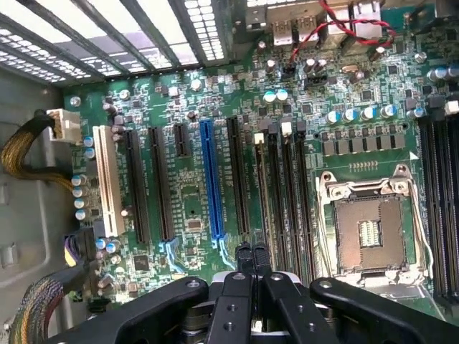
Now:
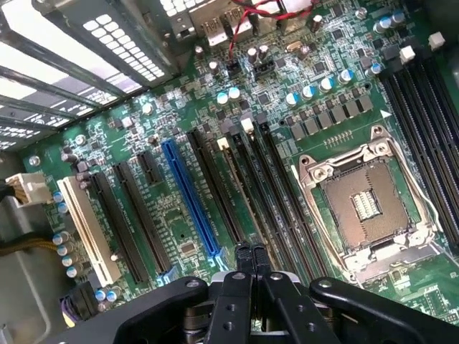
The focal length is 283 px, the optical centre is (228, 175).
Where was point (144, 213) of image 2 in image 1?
[164, 181]
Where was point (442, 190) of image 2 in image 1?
[443, 241]
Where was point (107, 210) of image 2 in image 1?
[131, 167]
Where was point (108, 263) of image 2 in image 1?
[118, 216]
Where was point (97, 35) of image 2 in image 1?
[188, 6]
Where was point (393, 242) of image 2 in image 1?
[384, 275]
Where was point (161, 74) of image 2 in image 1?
[221, 56]
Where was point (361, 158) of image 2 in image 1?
[379, 189]
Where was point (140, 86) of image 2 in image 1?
[196, 61]
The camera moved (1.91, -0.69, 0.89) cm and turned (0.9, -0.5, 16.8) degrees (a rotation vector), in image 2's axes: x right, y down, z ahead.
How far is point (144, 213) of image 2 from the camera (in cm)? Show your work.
Same point in image 1: (164, 181)
Lens distortion: small
Corrected for the turn = (164, 181) rotated by (-0.9, 0.5, -16.8) degrees = (172, 203)
Shift in x = 172 - 144 = 28 px
Pixels from centre = 172 - 228 = -56 px
Depth = (focal length * move right - pixels from centre * move ahead) / shift = (283 * 1.91 - (-56) * 0.89) / 28 = (540.53 - (-49.84)) / 28 = 590.37 / 28 = 21.1 cm
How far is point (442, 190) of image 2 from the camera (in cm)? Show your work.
Same point in image 1: (443, 241)
Lens distortion: small
Corrected for the turn = (443, 241) rotated by (-0.9, 0.5, -16.8) degrees = (458, 180)
Shift in x = 458 - 442 = 16 px
Pixels from centre = 458 - 228 = 230 px
Depth = (focal length * move right - pixels from centre * move ahead) / shift = (283 * 1.91 - 230 * 0.89) / 16 = (540.53 - 204.7) / 16 = 335.83 / 16 = 21.0 cm
